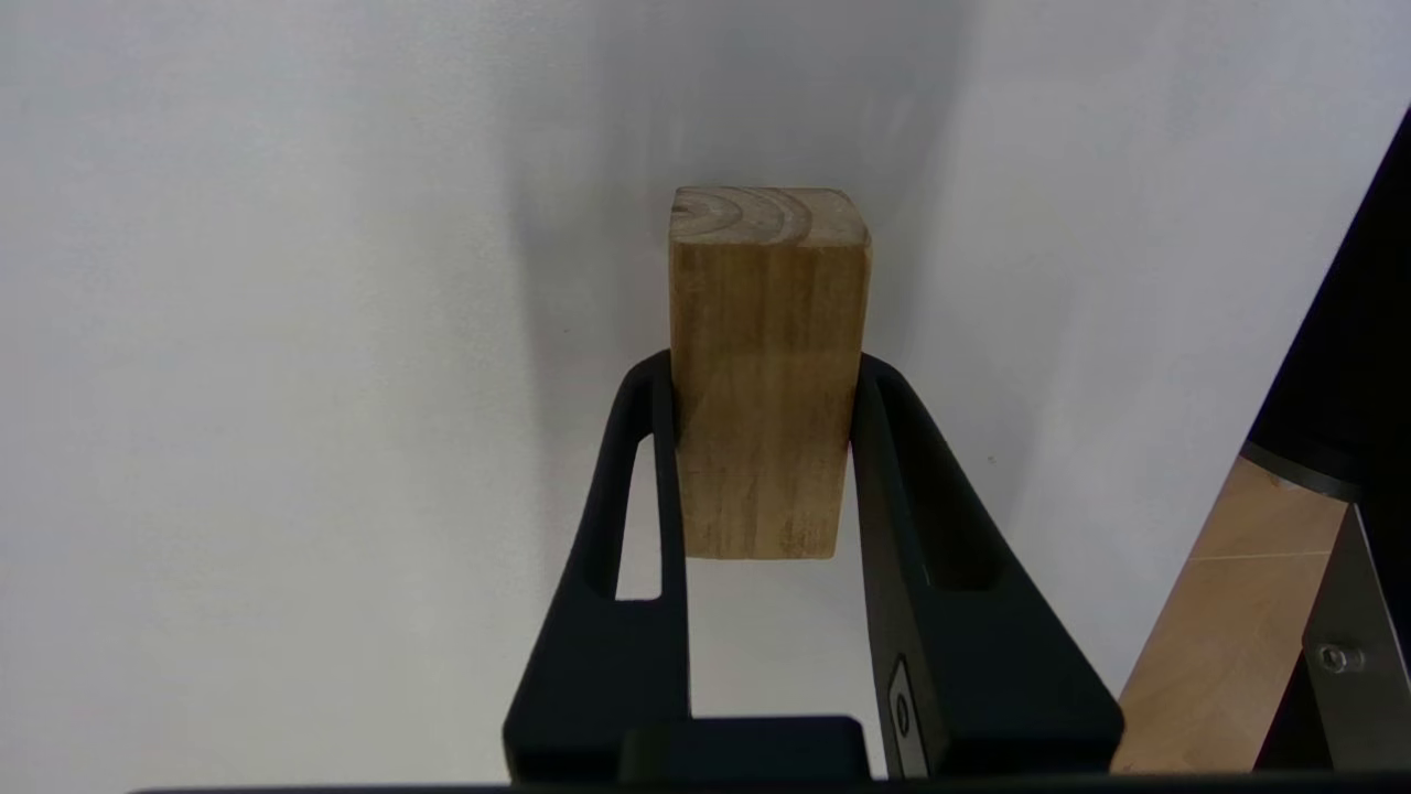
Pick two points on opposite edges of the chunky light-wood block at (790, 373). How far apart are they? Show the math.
Actual size ~ 2.8 cm
Edge pixels: (672, 373), (855, 373)
Size in the image = 855 - 672 = 183 px
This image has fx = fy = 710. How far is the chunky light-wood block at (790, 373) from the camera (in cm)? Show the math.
Distance = focal length * actual size / size in the image = 710 * 2.8 / 183 = 10.9 cm
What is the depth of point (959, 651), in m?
0.070
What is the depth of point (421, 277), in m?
0.131
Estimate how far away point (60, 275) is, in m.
0.124
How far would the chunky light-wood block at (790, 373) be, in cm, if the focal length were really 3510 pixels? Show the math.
Distance = focal length * actual size / size in the image = 3510 * 2.8 / 183 = 53.7 cm
